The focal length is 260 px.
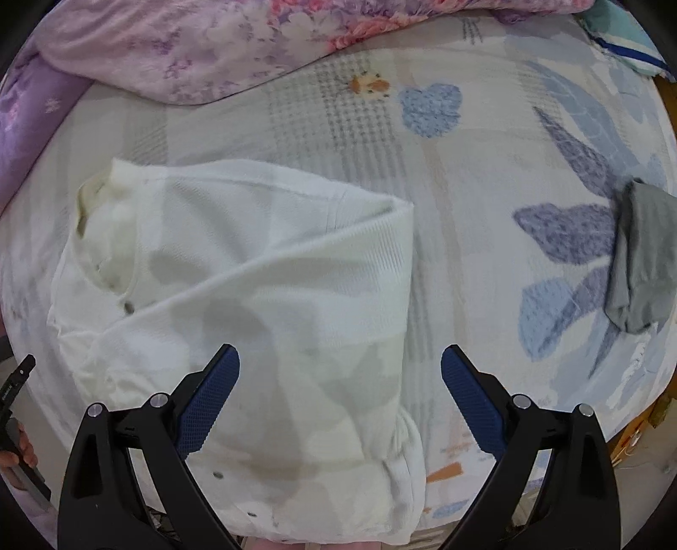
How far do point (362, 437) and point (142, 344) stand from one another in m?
0.250

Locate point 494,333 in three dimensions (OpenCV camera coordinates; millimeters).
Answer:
(149, 54, 215)

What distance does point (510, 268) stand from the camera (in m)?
0.204

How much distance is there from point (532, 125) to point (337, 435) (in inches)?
14.62

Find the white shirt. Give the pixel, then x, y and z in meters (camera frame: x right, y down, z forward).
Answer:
(237, 296), at (-0.083, 0.016, 0.204)

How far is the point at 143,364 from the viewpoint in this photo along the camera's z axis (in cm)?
22.4

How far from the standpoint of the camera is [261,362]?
21.5 cm

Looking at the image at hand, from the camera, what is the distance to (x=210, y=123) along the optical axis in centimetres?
19.5

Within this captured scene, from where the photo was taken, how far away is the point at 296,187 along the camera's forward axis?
19.3 centimetres

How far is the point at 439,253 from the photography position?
0.203 meters

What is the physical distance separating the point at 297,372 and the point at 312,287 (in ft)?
0.251

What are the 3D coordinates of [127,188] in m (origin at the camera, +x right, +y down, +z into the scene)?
(-0.198, -0.083, 0.176)

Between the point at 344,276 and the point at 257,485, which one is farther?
the point at 257,485

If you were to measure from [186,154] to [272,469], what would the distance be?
0.357m

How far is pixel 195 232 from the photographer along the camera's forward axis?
192 mm

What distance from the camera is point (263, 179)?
0.632ft

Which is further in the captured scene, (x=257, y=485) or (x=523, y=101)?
(x=257, y=485)
